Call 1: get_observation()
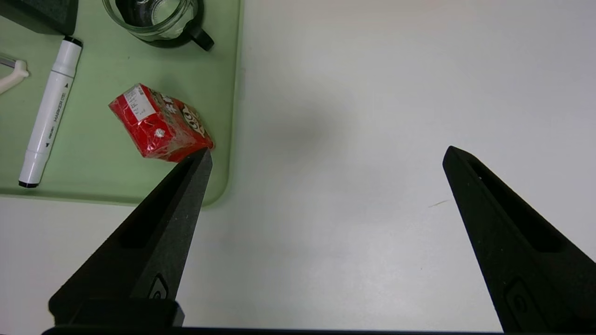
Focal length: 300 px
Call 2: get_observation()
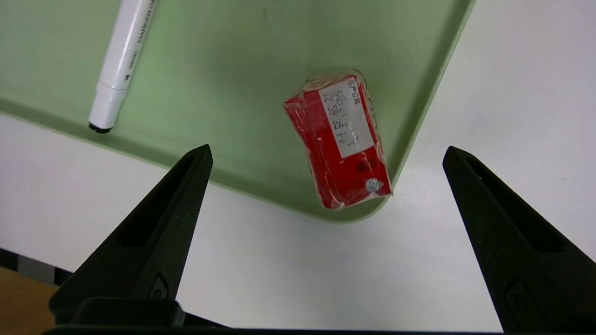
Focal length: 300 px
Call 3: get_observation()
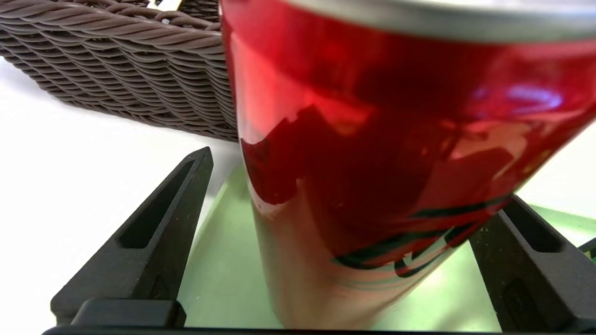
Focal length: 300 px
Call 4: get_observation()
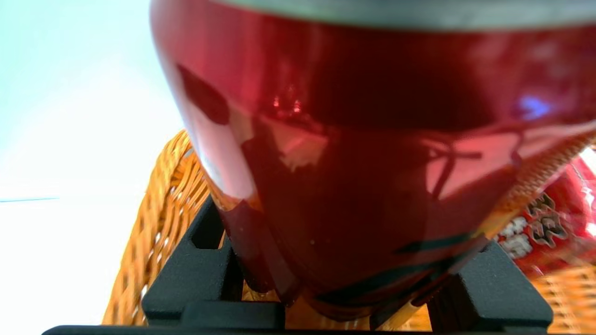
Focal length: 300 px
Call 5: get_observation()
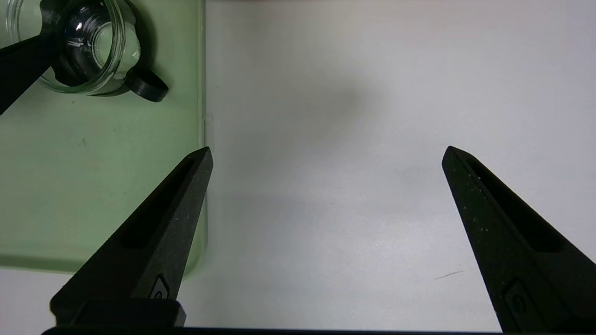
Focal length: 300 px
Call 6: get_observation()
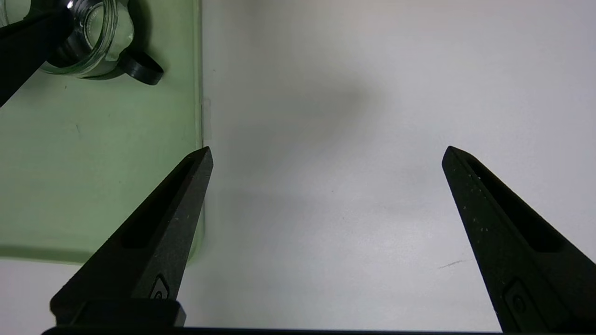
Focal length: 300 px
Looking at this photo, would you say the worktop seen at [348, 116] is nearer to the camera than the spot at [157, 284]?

No.

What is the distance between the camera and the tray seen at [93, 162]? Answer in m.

0.248

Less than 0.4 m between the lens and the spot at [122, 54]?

Yes.

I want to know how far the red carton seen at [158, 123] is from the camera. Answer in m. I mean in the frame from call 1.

0.205

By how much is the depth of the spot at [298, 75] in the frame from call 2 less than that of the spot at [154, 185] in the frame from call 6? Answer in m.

0.056

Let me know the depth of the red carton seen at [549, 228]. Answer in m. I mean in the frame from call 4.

0.124

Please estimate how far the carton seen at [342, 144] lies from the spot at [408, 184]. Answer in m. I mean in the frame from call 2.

0.112

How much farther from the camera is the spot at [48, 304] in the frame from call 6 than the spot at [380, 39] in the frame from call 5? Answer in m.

0.041

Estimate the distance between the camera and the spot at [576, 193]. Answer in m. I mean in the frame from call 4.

0.119

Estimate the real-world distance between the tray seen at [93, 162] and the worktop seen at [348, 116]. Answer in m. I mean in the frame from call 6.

0.211

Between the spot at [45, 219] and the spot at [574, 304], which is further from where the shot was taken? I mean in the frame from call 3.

spot at [45, 219]

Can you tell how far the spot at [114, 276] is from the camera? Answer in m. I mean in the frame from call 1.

0.069

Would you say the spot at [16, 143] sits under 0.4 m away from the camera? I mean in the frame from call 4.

Yes.

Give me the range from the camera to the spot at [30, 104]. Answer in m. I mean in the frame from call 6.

0.246

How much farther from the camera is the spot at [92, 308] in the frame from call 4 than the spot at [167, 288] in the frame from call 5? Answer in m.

0.144

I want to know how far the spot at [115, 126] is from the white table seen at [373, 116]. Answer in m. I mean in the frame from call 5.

0.210

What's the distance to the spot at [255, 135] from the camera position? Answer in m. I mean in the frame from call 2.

0.206

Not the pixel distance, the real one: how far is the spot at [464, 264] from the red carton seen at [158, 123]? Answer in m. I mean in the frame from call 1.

0.287

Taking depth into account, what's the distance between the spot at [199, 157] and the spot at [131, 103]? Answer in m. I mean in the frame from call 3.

0.124

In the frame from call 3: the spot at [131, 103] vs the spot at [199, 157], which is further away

spot at [131, 103]

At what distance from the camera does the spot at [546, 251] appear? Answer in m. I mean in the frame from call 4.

0.125

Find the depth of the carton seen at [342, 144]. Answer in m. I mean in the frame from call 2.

0.108

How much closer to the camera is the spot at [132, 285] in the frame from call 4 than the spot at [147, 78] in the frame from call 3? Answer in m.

0.035

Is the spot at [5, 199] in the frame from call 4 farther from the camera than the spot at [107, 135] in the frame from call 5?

Yes.

